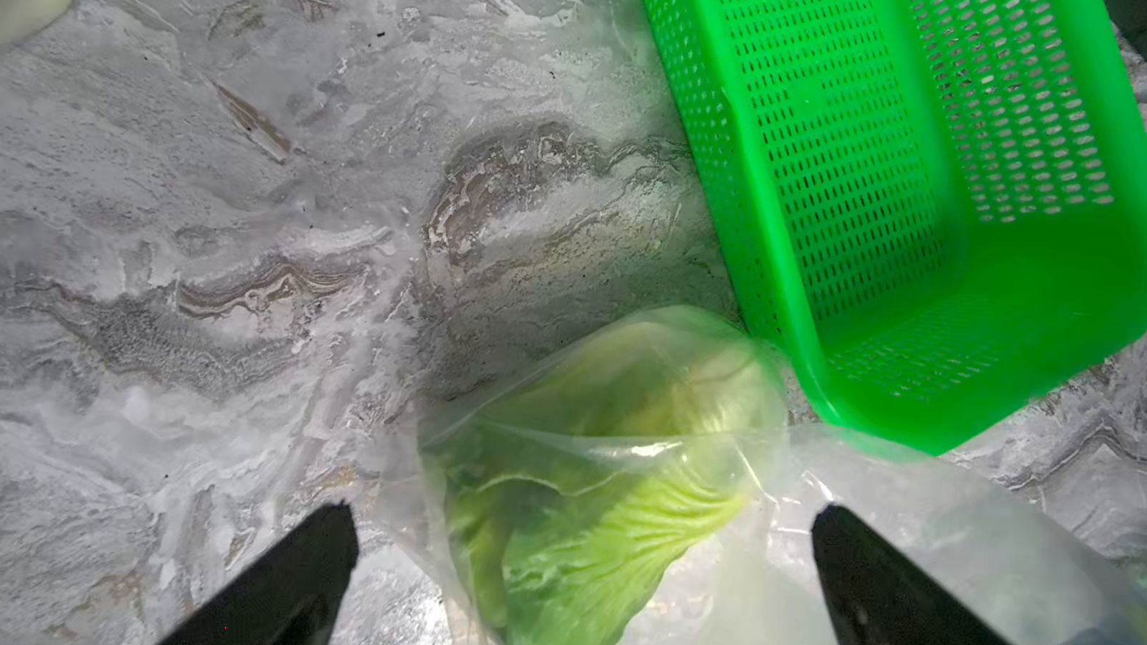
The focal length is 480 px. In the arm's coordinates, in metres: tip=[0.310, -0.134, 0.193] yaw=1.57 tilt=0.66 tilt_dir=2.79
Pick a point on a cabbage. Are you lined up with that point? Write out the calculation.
Cabbage: pixel (594, 472)
Where the gripper would land if it went straight down: (501, 410)
Gap right in the image ≈ 0.030 m
Gap up in the image ≈ -0.014 m
Image right, in the arm's axes = (cos(yaw), sin(yaw)) = (cos(1.57), sin(1.57)) = (0.001, 1.000)
Image up, in the arm's axes = (-sin(yaw), cos(yaw)) = (-1.000, 0.001)
Move = gap right * image right + gap up * image up = 0.030 * (0.001, 1.000) + (-0.014) * (-1.000, 0.001) = (0.014, 0.030) m
Target = tip + move = (0.310, -0.134) + (0.014, 0.030) = (0.324, -0.104) m
Distance to move = sqrt(0.014^2 + 0.030^2) = 0.033 m
Lined up (within 0.02 m)? 0.033 >= 0.02, so no
